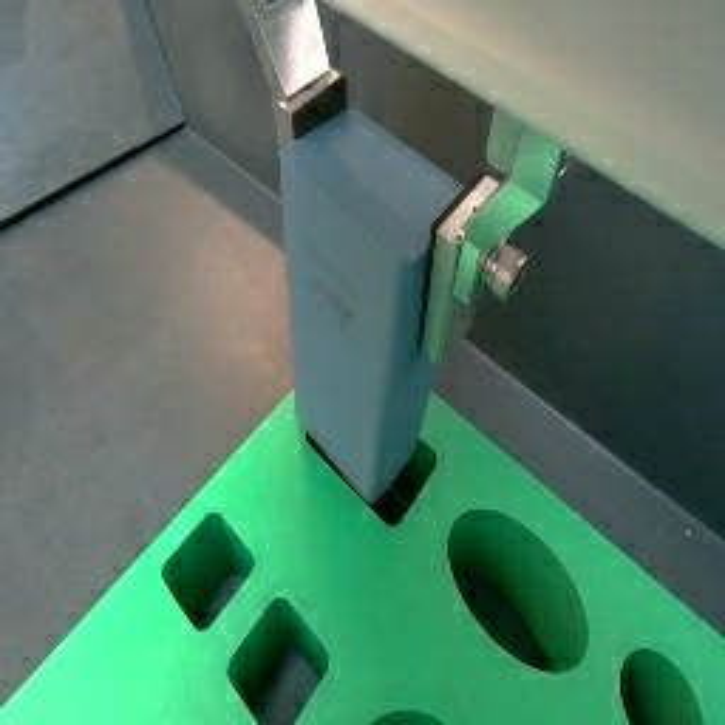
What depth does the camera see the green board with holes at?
About 214 millimetres
